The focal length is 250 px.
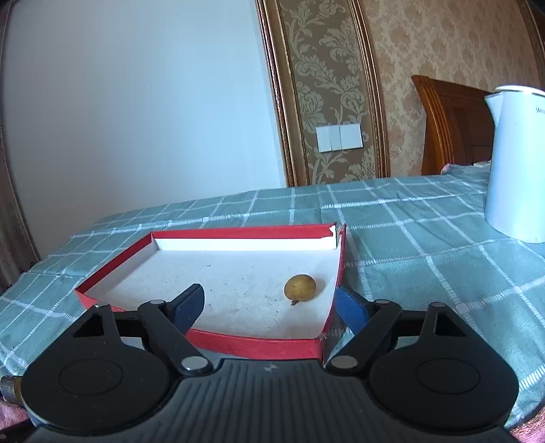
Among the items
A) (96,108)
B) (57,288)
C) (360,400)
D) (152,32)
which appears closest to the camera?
(360,400)

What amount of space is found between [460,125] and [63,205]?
1743mm

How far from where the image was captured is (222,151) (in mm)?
864

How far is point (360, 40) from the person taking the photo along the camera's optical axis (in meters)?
0.707

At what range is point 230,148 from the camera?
86.5cm

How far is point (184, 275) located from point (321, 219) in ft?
0.787

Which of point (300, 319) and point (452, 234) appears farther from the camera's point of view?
point (452, 234)

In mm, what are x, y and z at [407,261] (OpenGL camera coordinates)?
(163, -41, -270)

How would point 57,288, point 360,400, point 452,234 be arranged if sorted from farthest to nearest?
point 57,288 → point 452,234 → point 360,400

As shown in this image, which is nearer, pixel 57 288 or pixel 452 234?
pixel 452 234

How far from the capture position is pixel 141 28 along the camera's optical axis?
0.640 metres

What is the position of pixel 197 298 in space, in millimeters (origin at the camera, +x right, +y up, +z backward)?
(-36, -35, -120)

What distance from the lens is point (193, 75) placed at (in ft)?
2.467

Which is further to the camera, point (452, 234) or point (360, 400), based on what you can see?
point (452, 234)

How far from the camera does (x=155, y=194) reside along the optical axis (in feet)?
2.890

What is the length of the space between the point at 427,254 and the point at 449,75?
1173 millimetres

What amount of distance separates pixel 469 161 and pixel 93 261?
135.8 centimetres

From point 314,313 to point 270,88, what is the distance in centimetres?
73.5

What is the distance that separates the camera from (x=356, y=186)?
1.874 ft

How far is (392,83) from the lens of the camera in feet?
2.713

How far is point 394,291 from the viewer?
0.757 feet

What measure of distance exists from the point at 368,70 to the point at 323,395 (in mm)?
994

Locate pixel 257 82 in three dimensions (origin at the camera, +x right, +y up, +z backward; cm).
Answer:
(-4.4, 51.2, -79.7)
